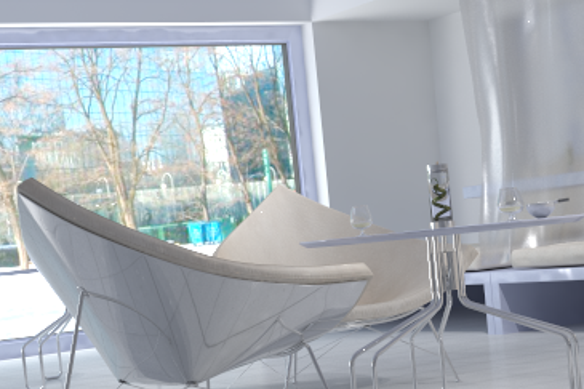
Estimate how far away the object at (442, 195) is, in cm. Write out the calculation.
Opposite edges: (438, 162), (442, 227)
Real size ≈ 19.2 cm
Size in the image = √((442 − 438)² + (227 − 162)²) = 65 px
Focal length ≈ 1420 px
Depth = focal length × real size / size in the image = 1420 × 19.2 / 65 = 419.4 cm
